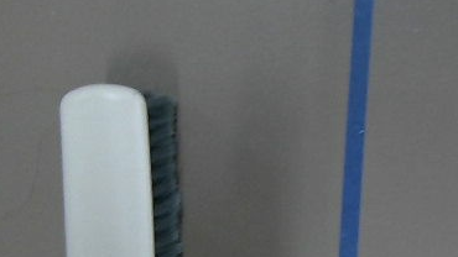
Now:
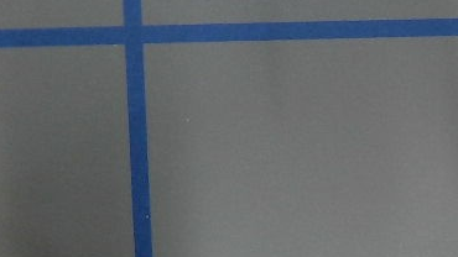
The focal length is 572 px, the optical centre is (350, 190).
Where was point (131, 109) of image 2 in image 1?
[358, 13]
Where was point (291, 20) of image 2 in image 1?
out of view
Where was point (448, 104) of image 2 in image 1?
out of view
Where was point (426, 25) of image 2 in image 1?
out of view
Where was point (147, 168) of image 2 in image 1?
[368, 79]
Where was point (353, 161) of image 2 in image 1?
out of view
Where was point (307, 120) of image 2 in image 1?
out of view
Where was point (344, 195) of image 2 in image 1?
out of view
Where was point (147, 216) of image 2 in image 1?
[362, 132]
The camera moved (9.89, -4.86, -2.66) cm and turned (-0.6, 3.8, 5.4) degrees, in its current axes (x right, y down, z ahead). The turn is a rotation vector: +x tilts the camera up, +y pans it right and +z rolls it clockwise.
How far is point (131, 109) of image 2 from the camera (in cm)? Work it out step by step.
Match in image 1: (358, 13)
Lens distortion: small
With the camera's turn undone = (358, 13) rotated by (0.6, -3.8, -5.4) degrees = (303, 8)
Shift in x = 303 - 131 = 172 px
Pixels from centre = 303 - 350 = -47 px
Depth = (focal length * move right - pixels from centre * move ahead) / shift = (572 * 9.89 - (-47) * (-2.66)) / 172 = (5657.08 - 125.02) / 172 = 5532.06 / 172 = 32.2 cm
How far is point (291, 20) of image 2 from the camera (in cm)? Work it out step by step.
Match in image 1: out of view, so can't triangulate
Estimated depth ≈ 32.7 cm
